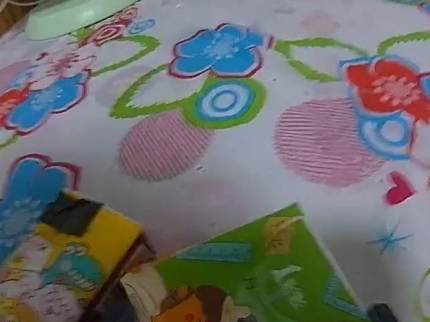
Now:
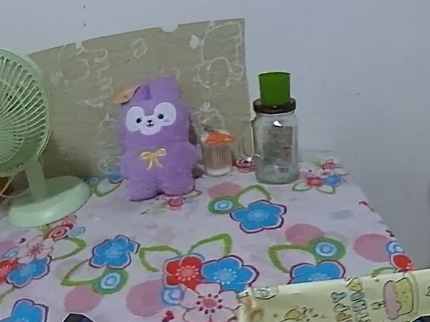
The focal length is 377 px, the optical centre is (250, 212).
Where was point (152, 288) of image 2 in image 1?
[332, 117]
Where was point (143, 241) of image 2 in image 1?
[277, 31]
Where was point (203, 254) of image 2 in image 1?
[411, 59]
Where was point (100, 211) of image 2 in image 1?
out of view
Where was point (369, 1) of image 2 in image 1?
out of view
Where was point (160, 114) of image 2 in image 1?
out of view
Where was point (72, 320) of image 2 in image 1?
on the gripper
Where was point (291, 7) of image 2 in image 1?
out of view
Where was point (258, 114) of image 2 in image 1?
out of view
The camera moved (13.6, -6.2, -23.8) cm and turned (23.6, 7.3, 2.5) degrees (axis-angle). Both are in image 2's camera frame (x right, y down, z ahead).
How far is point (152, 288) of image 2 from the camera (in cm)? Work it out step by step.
Same point in image 1: (332, 117)
Lens distortion: too large to triangulate
Depth by eye ≈ 43.7 cm
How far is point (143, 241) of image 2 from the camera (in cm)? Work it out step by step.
Same point in image 1: (277, 31)
Lens distortion: too large to triangulate
Depth by eye ≈ 52.8 cm
